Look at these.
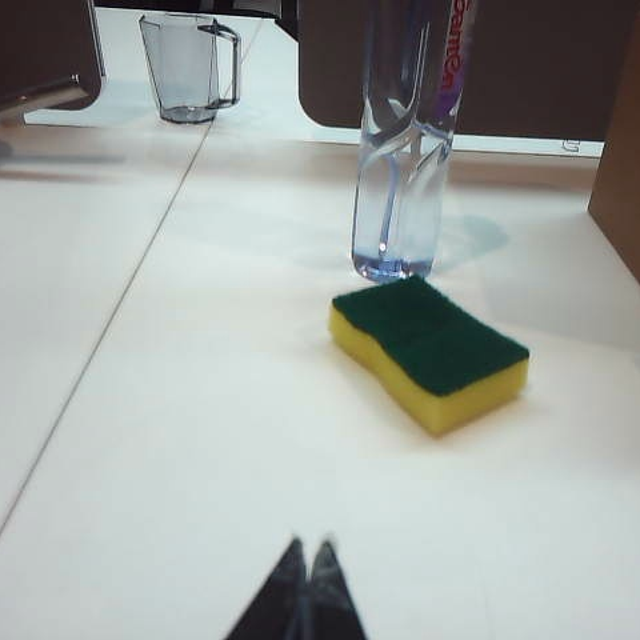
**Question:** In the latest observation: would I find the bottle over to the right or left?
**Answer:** right

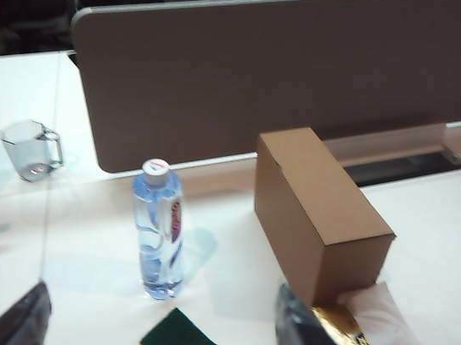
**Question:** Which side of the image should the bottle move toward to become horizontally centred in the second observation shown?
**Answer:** right

